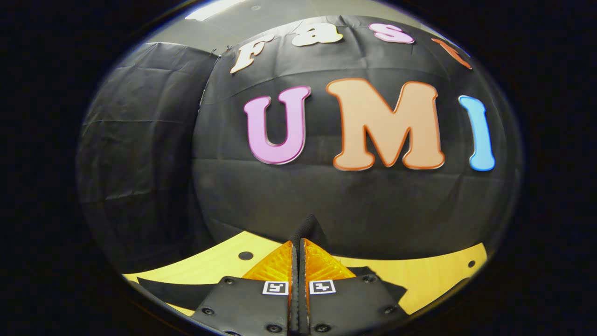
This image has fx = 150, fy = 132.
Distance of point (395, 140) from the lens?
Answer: Point (395, 140) sits about 34.2cm away.
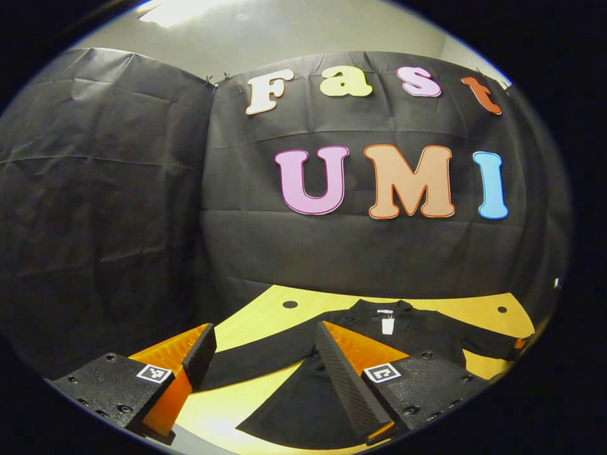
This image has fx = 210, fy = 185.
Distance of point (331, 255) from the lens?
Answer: Point (331, 255) sits about 76.7cm away.
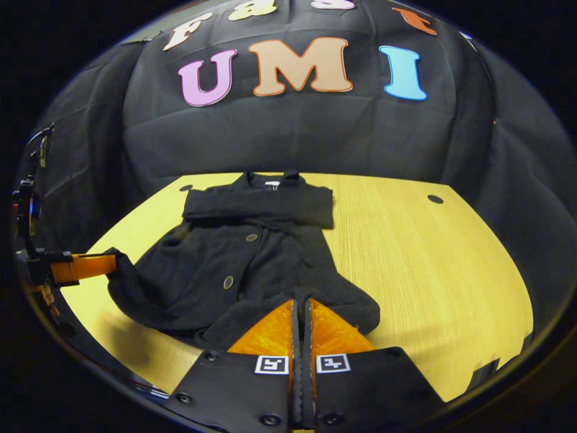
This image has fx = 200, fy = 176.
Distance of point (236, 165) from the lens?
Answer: Point (236, 165) sits about 76.1cm away.
